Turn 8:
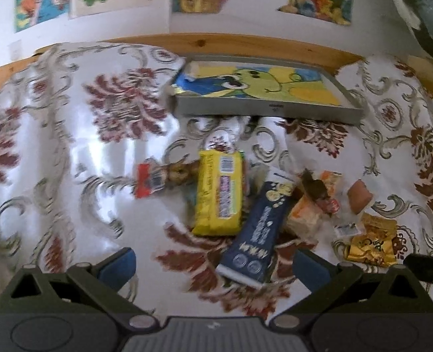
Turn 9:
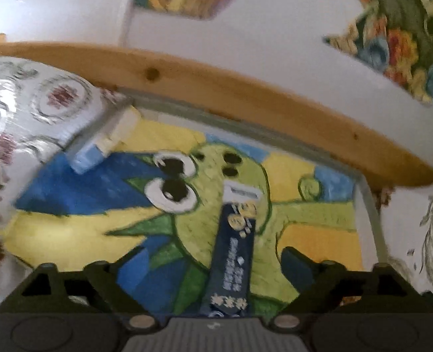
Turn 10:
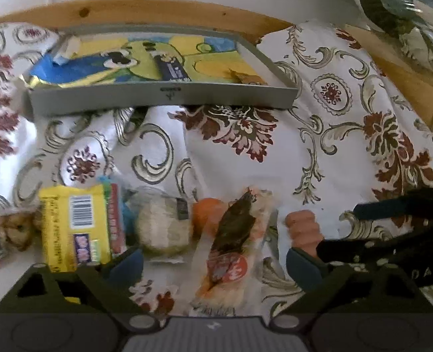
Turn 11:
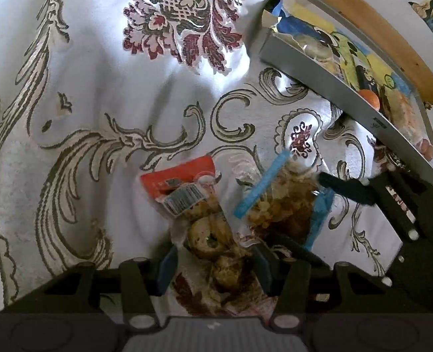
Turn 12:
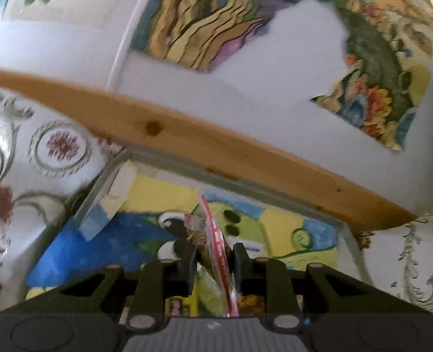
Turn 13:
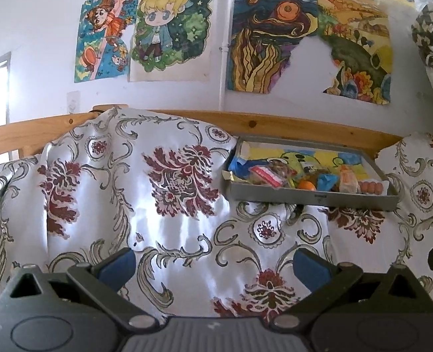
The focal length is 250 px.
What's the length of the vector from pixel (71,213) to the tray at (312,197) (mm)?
Approximately 396 mm.
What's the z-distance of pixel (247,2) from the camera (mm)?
Approximately 609 mm.
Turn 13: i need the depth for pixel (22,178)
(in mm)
Approximately 279 mm.
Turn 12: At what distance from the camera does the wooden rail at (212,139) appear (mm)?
Approximately 314 mm.
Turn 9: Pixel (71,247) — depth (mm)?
Approximately 180 mm.
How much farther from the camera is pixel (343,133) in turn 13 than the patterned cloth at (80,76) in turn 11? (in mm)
491 mm.
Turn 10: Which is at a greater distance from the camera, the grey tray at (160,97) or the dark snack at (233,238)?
The grey tray.
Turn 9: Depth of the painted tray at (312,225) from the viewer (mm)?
Approximately 264 mm.
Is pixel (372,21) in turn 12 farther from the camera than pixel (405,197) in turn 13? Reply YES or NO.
NO.
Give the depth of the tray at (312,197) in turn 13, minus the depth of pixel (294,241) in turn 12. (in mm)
103 mm.
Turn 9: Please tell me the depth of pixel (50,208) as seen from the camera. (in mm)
Approximately 184 mm.
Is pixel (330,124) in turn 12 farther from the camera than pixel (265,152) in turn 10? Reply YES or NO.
YES.
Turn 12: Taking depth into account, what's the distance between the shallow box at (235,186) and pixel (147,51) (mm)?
Approximately 236 mm.
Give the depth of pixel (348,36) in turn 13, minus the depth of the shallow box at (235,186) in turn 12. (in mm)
253 mm.
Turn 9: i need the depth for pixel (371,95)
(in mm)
Approximately 323 mm.
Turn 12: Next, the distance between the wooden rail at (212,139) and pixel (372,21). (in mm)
Approximately 363 mm.
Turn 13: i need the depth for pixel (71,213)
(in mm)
Approximately 297 mm.
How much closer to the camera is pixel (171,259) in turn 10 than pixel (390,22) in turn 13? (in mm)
351 mm.
